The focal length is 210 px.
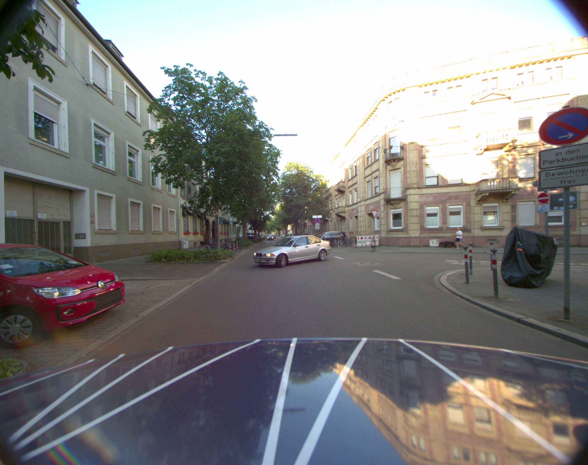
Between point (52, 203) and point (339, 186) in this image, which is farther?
point (339, 186)

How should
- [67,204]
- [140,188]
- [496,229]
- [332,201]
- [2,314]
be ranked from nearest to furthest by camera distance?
[2,314]
[67,204]
[140,188]
[496,229]
[332,201]

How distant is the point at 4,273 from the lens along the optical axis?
13.1 feet

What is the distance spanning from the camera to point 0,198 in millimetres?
7034

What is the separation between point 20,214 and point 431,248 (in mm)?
24169

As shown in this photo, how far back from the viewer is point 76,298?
3.36 m

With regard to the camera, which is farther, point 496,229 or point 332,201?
point 332,201

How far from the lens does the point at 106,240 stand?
37.6ft

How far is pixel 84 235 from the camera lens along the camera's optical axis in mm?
10232

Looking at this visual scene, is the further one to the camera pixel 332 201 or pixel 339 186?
pixel 332 201

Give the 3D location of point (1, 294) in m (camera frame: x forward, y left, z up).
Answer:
(2.88, 4.10, -0.84)

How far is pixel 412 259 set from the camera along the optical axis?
11682 mm

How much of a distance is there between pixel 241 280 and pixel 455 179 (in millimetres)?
18983

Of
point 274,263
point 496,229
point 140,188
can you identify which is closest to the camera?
point 274,263

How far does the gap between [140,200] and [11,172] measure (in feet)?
23.4

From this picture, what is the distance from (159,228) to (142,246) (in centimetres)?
281

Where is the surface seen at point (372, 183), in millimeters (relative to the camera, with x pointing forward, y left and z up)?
(21973, -8247, 5421)

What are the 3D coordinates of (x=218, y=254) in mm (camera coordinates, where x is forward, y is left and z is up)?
(11503, 4260, -1098)

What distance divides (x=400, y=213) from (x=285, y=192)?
69.6 feet

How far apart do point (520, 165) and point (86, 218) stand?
28518 millimetres

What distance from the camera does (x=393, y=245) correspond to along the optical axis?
18.6 m

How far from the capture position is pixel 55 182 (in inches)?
347

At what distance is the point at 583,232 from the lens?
1468 centimetres
